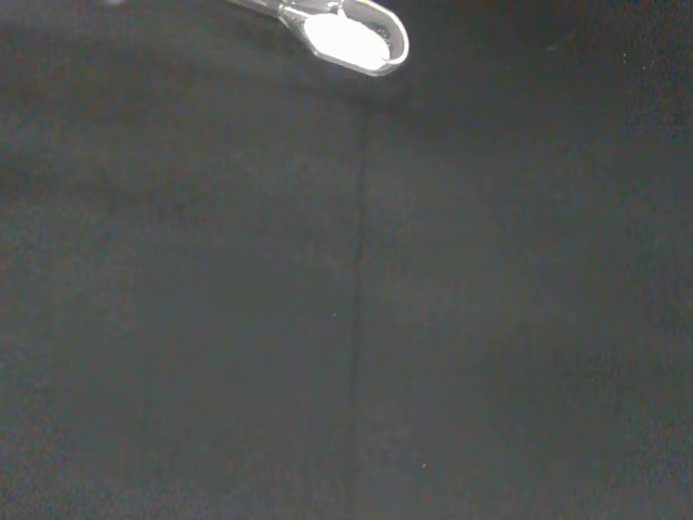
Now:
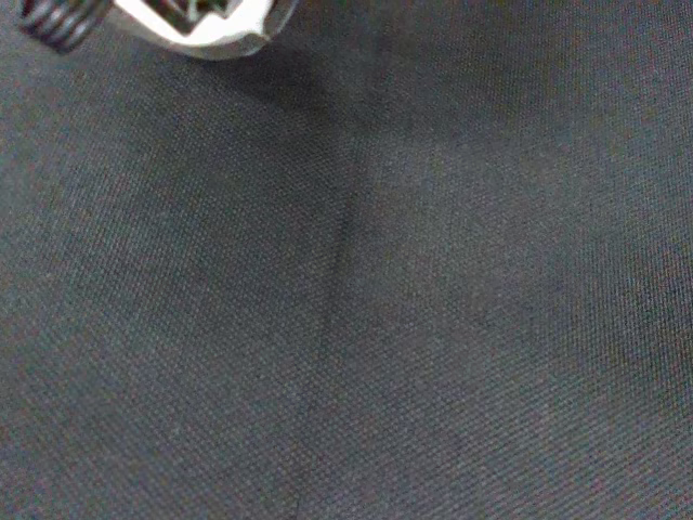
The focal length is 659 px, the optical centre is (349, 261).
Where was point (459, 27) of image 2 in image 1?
[397, 93]
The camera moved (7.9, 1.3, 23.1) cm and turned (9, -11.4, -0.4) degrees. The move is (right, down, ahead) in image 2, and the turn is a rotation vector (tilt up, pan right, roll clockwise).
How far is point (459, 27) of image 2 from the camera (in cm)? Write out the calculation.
Same point in image 1: (397, 93)
Lens distortion: small
With the camera's turn undone = (397, 93) rotated by (-9, 11.4, 0.4) degrees = (530, 197)
Disparity in y = 197 - 27 = 170 px
Pixels from centre = 197 - 261 = -64 px
Depth = (focal length * move down - pixels from centre * move ahead) / disparity = (659 * 1.3 - (-64) * 23.1) / 170 = (856.7 - (-1478.4)) / 170 = 2335.1 / 170 = 13.7 cm
